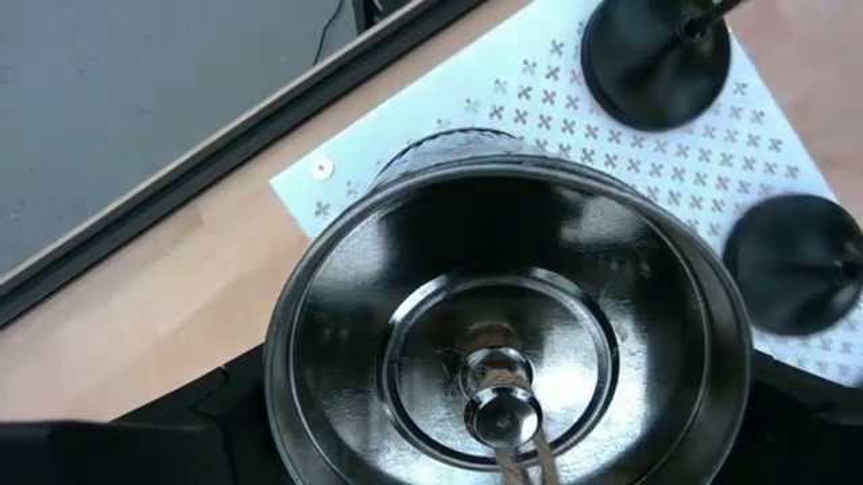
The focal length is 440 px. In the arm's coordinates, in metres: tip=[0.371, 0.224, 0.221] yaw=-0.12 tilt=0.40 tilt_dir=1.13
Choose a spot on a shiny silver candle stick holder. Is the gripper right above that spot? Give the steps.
Shiny silver candle stick holder: pixel (506, 336)
Where the gripper would land: (475, 322)
Error right in the image ~ -0.003 m
Error up in the image ~ 0.003 m
Image right, in the arm's axes = (cos(yaw), sin(yaw)) = (cos(-0.12), sin(-0.12)) = (0.993, -0.120)
Image up, in the arm's axes = (-sin(yaw), cos(yaw)) = (0.120, 0.993)
Move = error right * image right + error up * image up = -0.003 * (0.993, -0.120) + 0.003 * (0.120, 0.993) = (-0.003, 0.003) m
Goal = tip + move = (0.371, 0.224) + (-0.003, 0.003) = (0.368, 0.227) m
Distance to move = sqrt((-0.003)**2 + 0.003**2) = 0.004 m
Lined up (within 0.02 m)? 0.004 < 0.02, so yes
